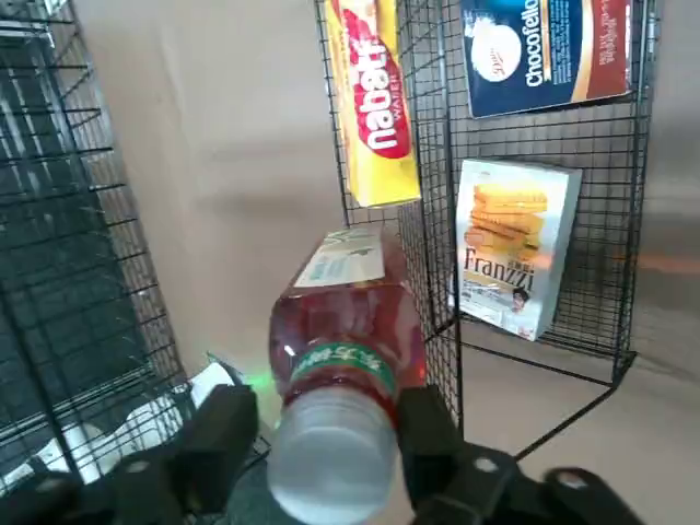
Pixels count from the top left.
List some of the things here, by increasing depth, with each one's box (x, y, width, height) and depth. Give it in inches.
1. yellow Nabati wafer box: [325, 0, 95, 207]; 9.2 in
2. blue chocofello box: [462, 0, 169, 118]; 12.4 in
3. black wire rack: [315, 0, 342, 457]; 13.5 in
4. white Franzzi biscuit box: [456, 160, 126, 180]; 14.7 in
5. black wire rack: [0, 0, 191, 494]; 58.4 in

